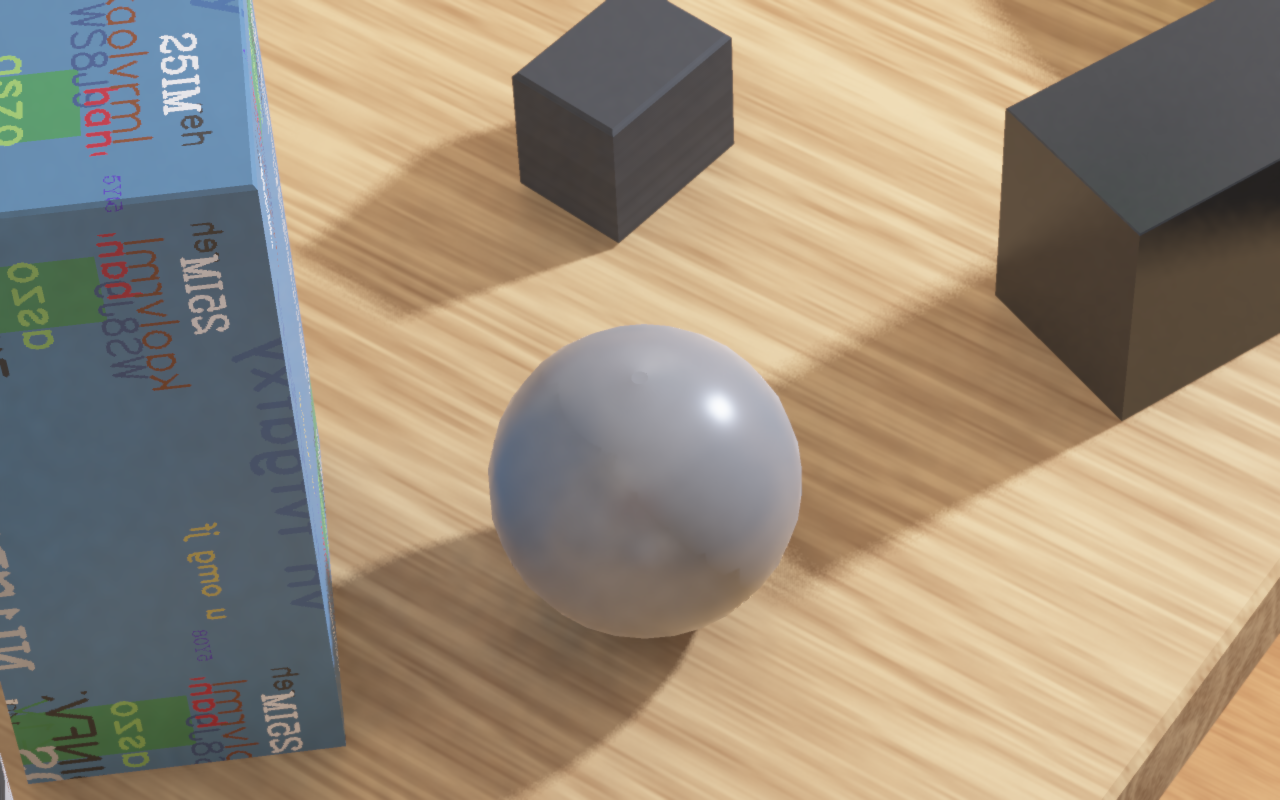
The spot at (306, 95) and the spot at (133, 685): which one is nearer to the camera? Answer in a sentence.
=> It's the spot at (133, 685).
What's the z-distance of the spot at (121, 121) from the camera? Answer in a sentence.
=> The camera is 68.6 centimetres from the spot at (121, 121).
Estimate the camera's range to the ball at (645, 481). Tell me briefly.
=> Roughly 77.3 centimetres from the viewpoint.
How far back from the lens is the block at (624, 112)? Answer in a sentence.
=> The block at (624, 112) sits about 87.2 centimetres away.
